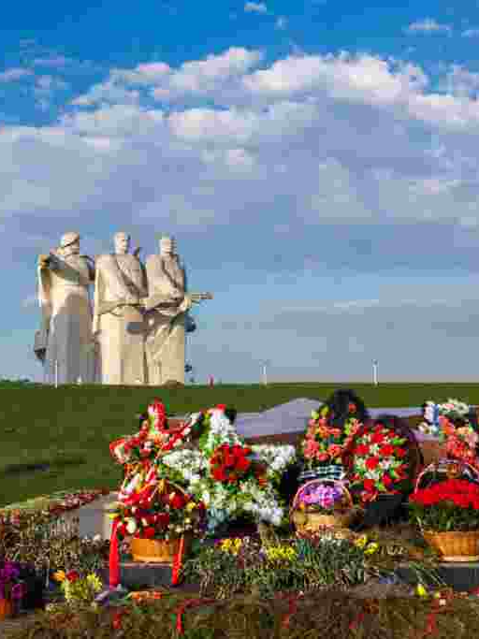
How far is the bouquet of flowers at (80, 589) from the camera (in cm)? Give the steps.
Edge pixels: (55, 582), (102, 582)
True span: about 29.8 cm
Span in pixels = 102 - 55 = 47 px
Focal length: about 970 px
Depth = focal length * true span / span in pixels = 970 * 29.8 / 47 = 615.0 cm
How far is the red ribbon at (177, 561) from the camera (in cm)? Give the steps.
Edge pixels: (180, 537), (173, 585)
True span: about 33.5 cm
Span in pixels = sqrt((180 - 173)^2 + (585 - 537)^2) = 49 px
Depth = focal length * true span / span in pixels = 970 * 33.5 / 49 = 663.2 cm
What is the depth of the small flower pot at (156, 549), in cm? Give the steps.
Edge pixels: (128, 550), (184, 550)
True span: about 38.9 cm
Span in pixels = 184 - 128 = 56 px
Depth = focal length * true span / span in pixels = 970 * 38.9 / 56 = 673.8 cm
